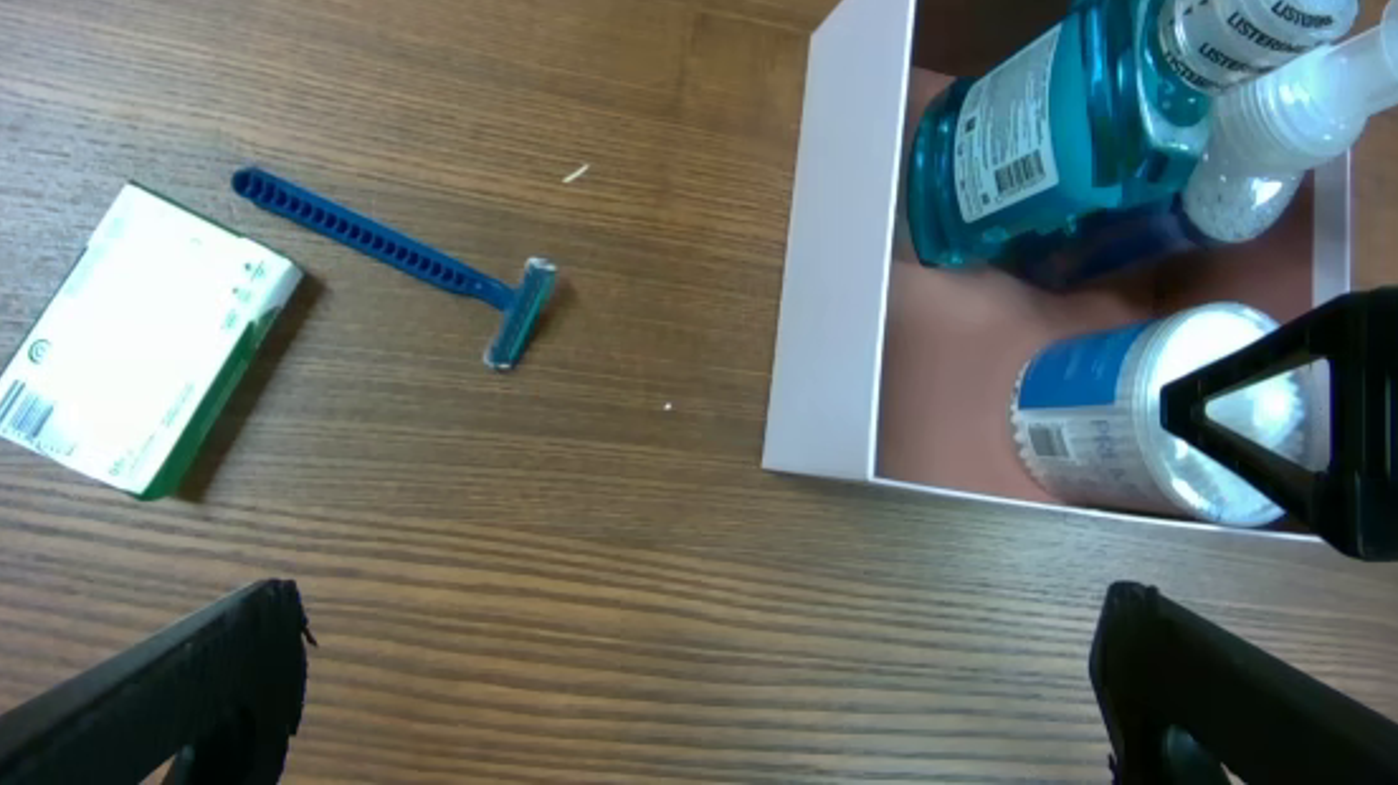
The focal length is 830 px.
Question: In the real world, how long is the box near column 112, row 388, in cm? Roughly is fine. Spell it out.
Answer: Eight centimetres.

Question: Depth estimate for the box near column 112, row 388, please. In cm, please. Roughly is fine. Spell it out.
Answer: Twenty-five centimetres.

